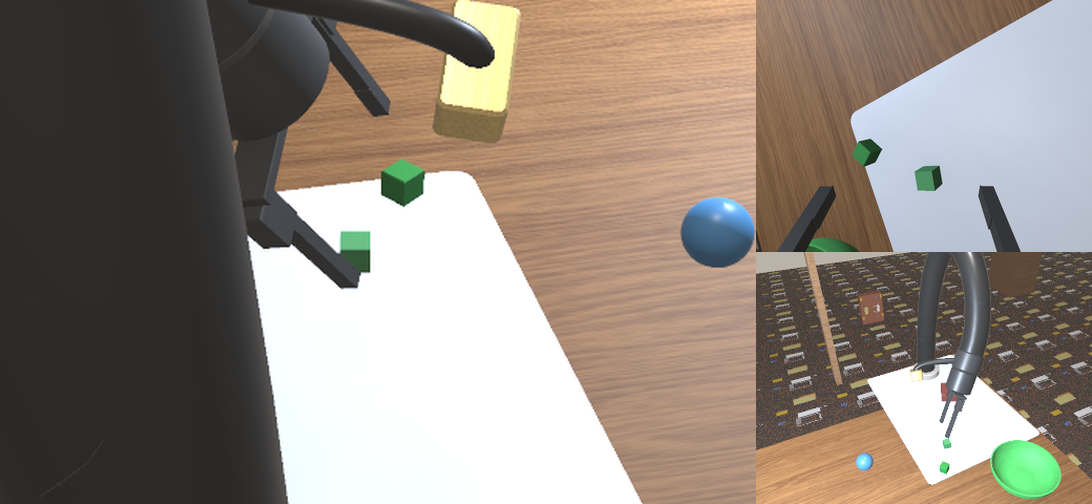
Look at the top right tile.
Query: Estimate depth: the cube at column 928, row 177. Measure in centimetres. Number only.
Result: 16.3
Query: Estimate depth: pixel column 866, row 244. Measure in centimetres. Number only.
Result: 23.4
Query: Estimate depth: pixel column 953, row 217. Measure in centimetres. Number only.
Result: 17.5
Query: Estimate depth: pixel column 843, row 46. Measure in centimetres. Number only.
Result: 22.0
